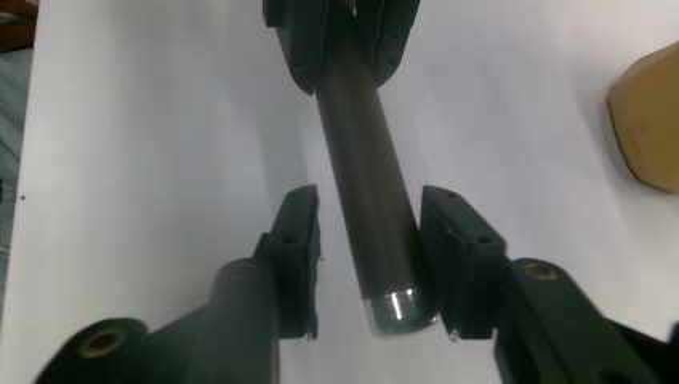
Relative to the rod @ <364, 160>, the point at <566, 220> is further back by 8.5 centimeters.
Of the point at <175, 242> and the point at <670, 159>, the camera is farther from the point at <670, 159>.
The rod @ <364, 160> and the point at <566, 220> are 14.3 centimeters apart.
The camera depth at the point at <138, 149> is 15.5 centimeters.
Of the point at <548, 31> and the point at <183, 232>, the more remote from the camera is the point at <548, 31>.
